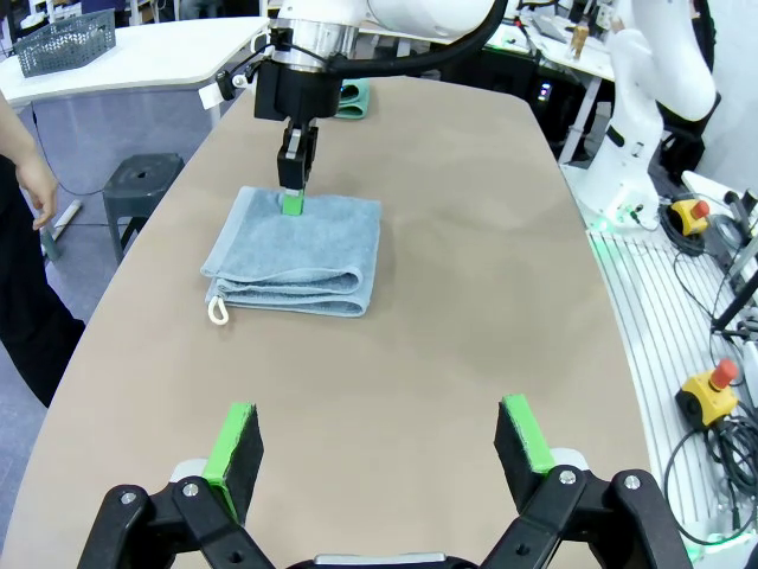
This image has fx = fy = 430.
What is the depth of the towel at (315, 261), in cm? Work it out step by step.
Real size ≈ 18.3 cm
Edge pixels: (211, 252), (374, 267)
Size in pixels = √((374 − 211)² + (267 − 252)²) = 164 px
Depth = focal length × real size / size in pixels = 430 × 18.3 / 164 = 48.0 cm
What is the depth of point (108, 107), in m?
2.526
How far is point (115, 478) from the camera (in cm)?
29.6
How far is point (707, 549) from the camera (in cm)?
37.2
